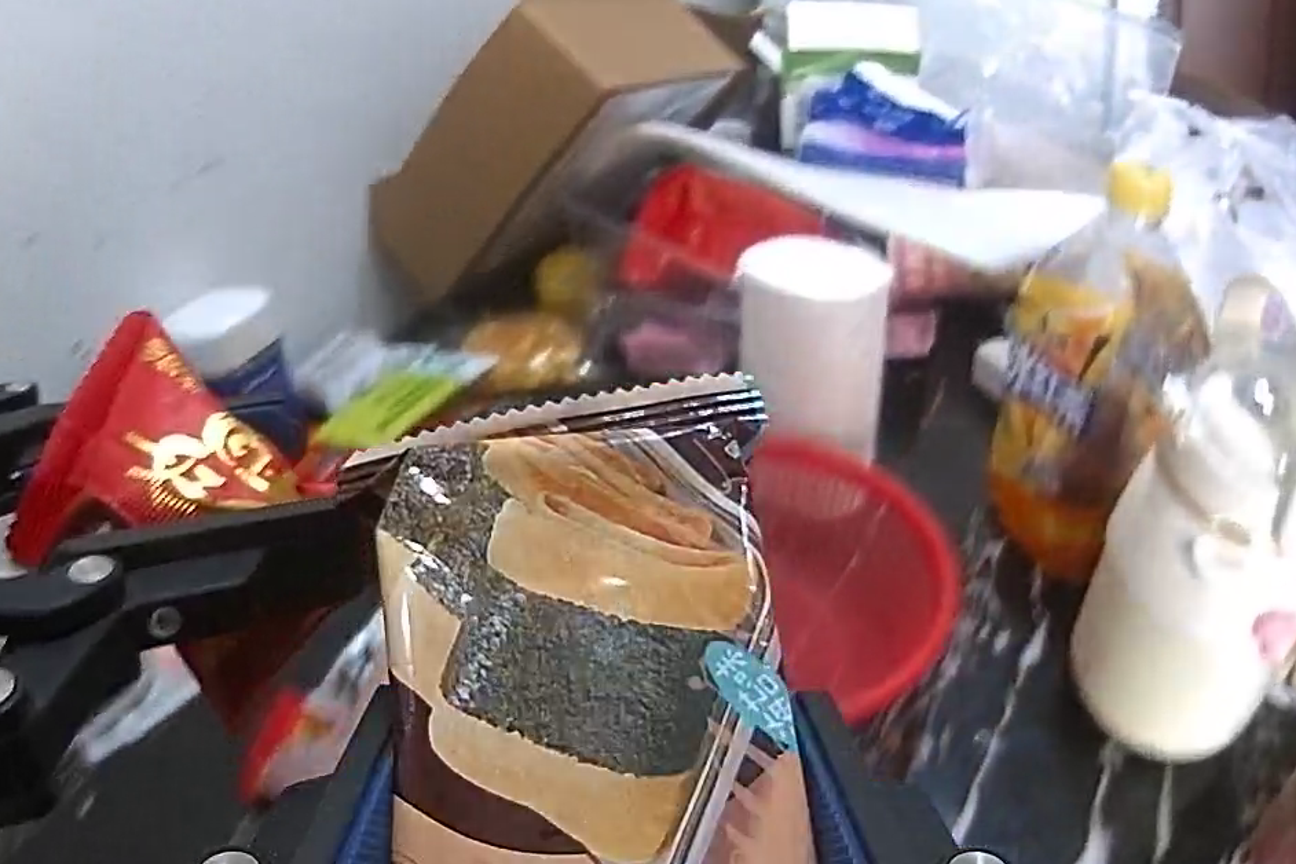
Q: In the real world, how wide is the paper roll in inches?
A: 2.8 inches.
Q: Work out how far the white kettle at x=1207, y=586 is from the camera's viewpoint. Answer in inches.
A: 9.3 inches.
Q: What's the depth to the brown packet at x=603, y=834 in inches?
A: 3.6 inches.
